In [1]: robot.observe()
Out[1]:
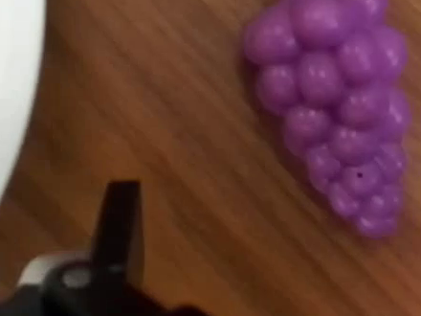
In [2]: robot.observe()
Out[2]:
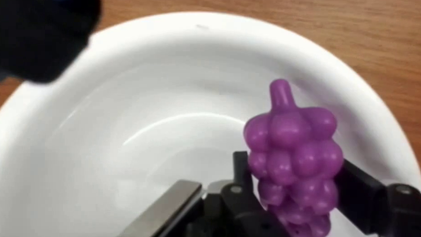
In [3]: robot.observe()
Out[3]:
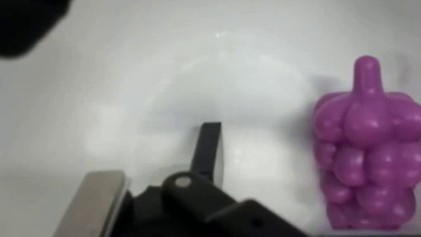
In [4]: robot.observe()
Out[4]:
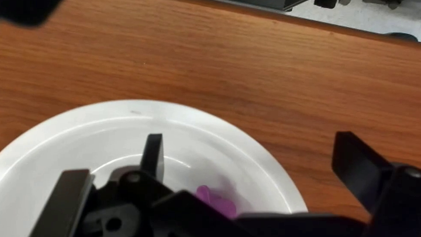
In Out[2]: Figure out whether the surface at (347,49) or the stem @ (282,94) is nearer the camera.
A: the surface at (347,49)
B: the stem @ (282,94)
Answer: B
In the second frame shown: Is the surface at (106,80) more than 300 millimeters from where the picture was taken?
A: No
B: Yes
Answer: A
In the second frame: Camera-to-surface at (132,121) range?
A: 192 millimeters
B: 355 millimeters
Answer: A
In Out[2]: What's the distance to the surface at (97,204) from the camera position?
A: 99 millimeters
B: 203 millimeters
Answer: B
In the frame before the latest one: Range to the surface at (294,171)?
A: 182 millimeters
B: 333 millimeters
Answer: A
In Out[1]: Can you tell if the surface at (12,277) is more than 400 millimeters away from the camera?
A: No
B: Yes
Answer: A
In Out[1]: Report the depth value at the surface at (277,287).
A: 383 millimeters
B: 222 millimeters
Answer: B
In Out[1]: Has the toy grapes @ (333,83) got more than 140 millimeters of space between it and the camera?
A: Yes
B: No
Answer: A
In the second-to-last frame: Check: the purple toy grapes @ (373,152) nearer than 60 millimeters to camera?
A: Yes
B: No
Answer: B
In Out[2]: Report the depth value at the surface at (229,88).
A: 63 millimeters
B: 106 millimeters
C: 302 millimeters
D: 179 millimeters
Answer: D
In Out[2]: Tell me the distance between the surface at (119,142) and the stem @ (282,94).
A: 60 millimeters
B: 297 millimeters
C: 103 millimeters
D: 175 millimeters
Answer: C
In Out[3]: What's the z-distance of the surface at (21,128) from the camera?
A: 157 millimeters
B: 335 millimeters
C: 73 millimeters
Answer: A
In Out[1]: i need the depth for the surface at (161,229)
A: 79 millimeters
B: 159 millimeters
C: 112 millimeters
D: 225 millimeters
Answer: D
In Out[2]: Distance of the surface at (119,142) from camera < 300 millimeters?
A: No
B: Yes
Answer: B
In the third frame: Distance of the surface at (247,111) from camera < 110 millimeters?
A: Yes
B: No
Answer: B
